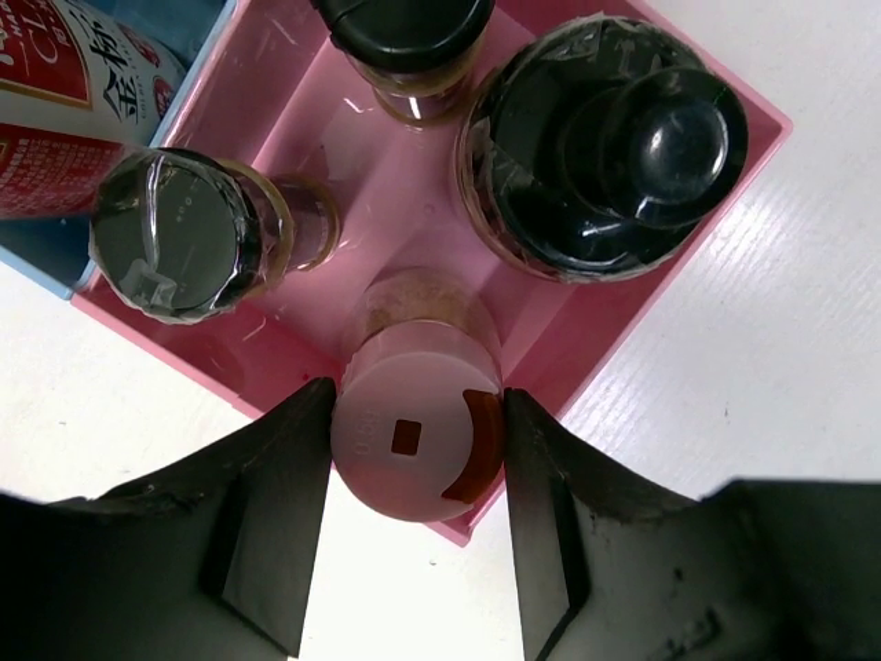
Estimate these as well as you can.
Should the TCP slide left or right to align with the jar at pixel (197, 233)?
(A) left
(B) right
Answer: (A) left
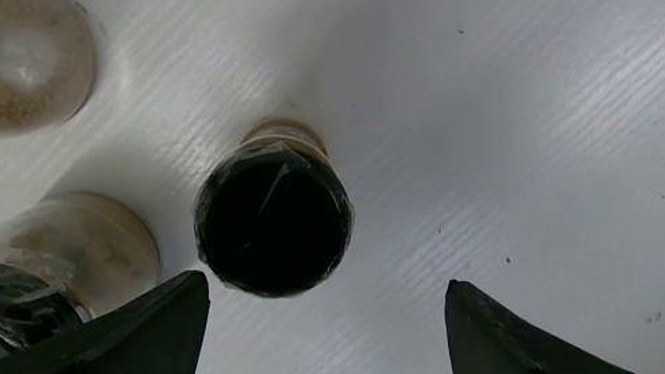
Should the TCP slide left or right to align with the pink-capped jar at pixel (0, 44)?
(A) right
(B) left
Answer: (B) left
